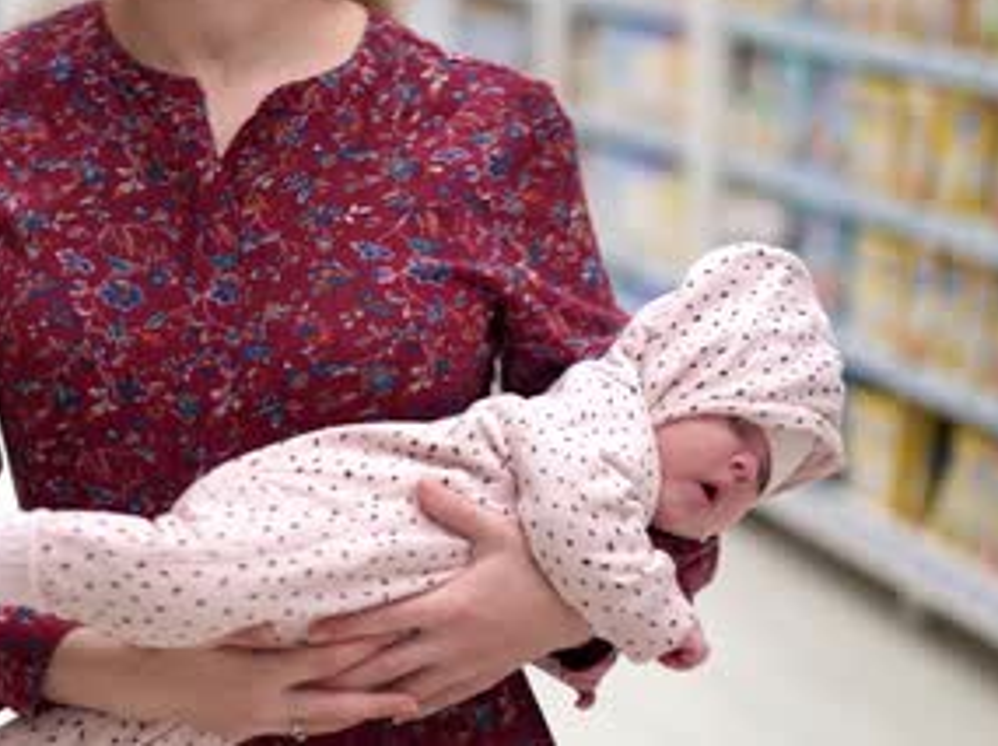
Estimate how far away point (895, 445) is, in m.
6.191
